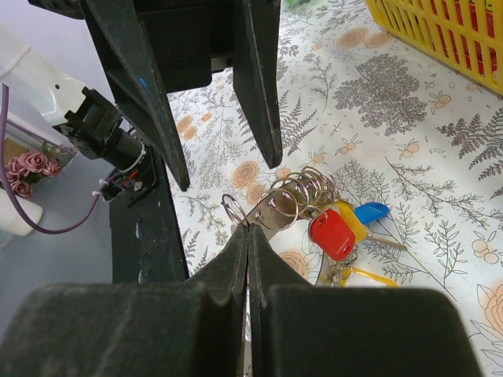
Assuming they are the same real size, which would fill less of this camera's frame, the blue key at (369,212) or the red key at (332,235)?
the blue key
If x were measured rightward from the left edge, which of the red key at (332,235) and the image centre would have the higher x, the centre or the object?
the object
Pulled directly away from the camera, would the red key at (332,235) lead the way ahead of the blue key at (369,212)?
no
